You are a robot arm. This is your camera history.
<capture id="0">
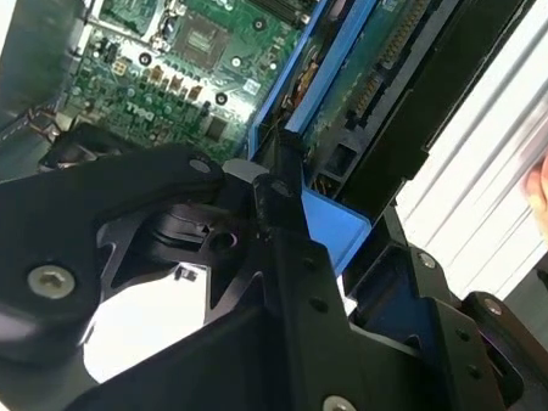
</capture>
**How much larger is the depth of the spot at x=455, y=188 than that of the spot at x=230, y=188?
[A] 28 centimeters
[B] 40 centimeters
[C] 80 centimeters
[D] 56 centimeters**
[B]

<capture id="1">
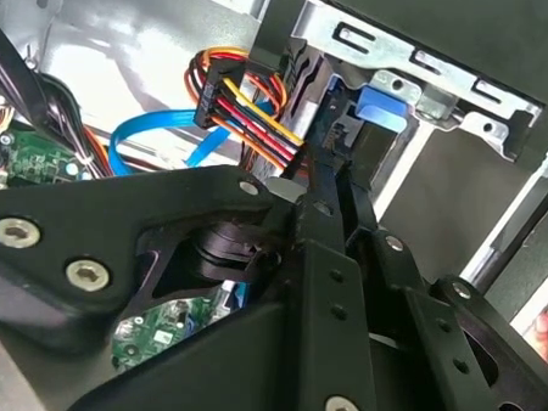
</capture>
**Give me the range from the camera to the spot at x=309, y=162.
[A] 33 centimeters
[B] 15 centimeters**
[B]

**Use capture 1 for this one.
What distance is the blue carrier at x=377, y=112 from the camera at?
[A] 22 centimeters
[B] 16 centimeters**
[B]

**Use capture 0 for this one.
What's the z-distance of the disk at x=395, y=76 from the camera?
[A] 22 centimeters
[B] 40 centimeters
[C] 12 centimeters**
[C]

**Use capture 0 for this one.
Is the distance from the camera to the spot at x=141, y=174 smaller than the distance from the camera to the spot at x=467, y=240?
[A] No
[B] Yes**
[B]

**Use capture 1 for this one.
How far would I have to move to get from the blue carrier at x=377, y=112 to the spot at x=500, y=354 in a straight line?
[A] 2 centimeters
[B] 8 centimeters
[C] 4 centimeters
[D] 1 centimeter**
[B]

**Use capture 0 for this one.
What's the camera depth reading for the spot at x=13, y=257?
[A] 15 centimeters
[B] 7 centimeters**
[B]

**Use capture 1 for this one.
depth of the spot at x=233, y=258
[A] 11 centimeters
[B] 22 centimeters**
[A]

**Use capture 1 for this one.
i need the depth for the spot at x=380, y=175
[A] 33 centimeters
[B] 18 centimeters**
[B]

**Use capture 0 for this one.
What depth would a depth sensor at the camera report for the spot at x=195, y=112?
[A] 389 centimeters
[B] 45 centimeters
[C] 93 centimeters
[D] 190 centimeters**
[B]

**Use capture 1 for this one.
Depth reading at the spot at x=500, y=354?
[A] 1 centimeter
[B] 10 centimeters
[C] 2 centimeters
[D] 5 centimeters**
[B]

